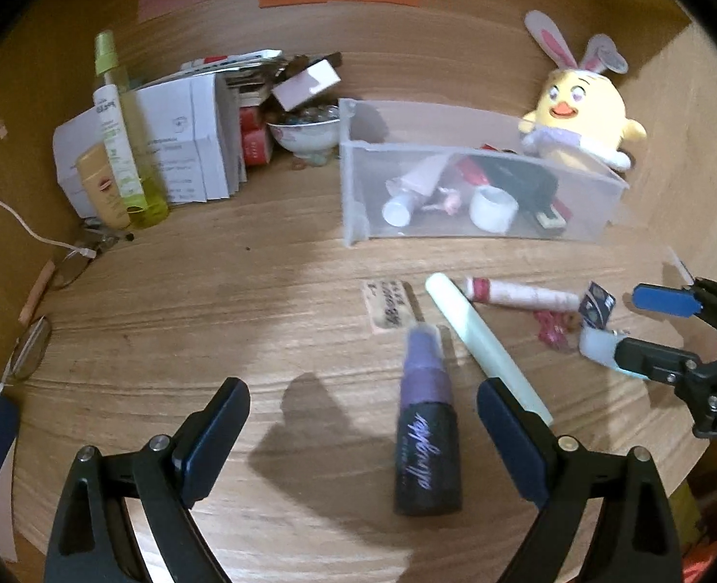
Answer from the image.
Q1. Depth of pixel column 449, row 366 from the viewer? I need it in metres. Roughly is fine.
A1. 0.15 m

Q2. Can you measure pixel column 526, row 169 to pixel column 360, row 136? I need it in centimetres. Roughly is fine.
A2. 19 cm

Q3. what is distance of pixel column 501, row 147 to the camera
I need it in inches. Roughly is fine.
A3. 12 in

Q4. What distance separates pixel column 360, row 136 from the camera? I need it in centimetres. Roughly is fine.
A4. 30 cm

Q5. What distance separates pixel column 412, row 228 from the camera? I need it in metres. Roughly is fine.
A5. 0.21 m

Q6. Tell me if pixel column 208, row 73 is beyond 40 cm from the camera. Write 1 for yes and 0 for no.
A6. 0

